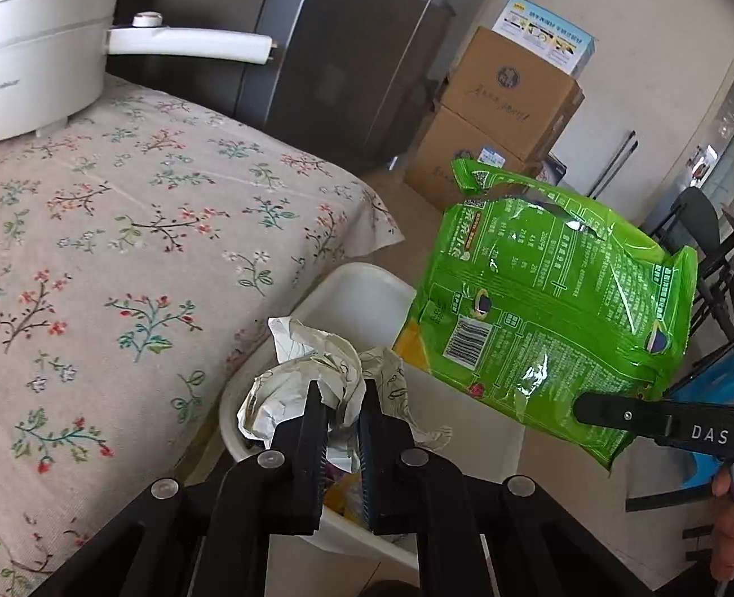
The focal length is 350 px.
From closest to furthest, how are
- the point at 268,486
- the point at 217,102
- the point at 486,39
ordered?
1. the point at 268,486
2. the point at 217,102
3. the point at 486,39

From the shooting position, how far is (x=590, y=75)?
1.696 meters

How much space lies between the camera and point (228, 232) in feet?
0.731

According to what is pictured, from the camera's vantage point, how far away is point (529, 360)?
186 mm

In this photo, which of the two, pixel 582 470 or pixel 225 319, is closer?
pixel 225 319

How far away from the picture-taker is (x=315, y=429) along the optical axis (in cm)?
8.6

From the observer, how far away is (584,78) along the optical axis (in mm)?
1734

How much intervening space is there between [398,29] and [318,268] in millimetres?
664

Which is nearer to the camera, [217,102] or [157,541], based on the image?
[157,541]

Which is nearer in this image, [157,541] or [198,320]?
[157,541]

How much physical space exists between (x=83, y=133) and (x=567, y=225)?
1.408 ft

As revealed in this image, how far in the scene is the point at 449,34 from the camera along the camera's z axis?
31.64 inches

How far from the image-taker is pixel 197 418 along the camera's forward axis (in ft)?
0.513

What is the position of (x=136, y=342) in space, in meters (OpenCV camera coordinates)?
(-0.116, 0.022, 0.146)

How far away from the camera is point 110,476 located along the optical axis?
0.103 meters

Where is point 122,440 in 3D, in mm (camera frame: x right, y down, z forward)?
(-107, 63, 114)

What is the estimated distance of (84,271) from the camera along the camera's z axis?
0.156 meters

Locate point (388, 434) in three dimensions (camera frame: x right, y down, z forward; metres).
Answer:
(0.006, 0.037, 0.089)

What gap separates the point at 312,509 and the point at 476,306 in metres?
0.161

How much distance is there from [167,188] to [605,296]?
0.308 metres

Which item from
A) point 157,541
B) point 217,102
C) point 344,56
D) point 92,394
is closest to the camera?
point 157,541

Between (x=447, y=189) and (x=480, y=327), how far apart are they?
36.98 inches

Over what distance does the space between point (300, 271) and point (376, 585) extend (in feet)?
1.414
